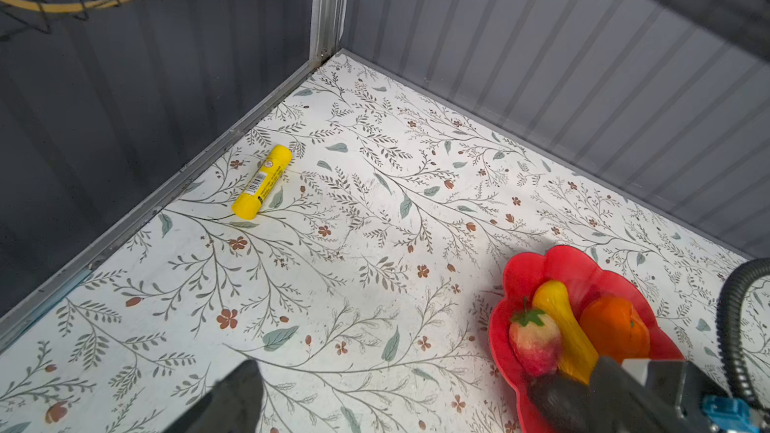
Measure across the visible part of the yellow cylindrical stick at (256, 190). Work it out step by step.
Physical size ~ 9.7 cm
Opposite edges: (239, 216), (285, 147)
Apparent size = sqrt((285 - 239)**2 + (216 - 147)**2) = 83 px
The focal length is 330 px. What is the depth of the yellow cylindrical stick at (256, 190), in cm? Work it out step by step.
Depth = focal length * physical size / apparent size = 330 * 9.7 / 83 = 38.6 cm
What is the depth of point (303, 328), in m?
0.328
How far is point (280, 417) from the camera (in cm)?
28.1
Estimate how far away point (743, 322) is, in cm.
53.8
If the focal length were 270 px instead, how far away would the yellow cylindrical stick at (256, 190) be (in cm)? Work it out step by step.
Depth = focal length * physical size / apparent size = 270 * 9.7 / 83 = 31.6 cm
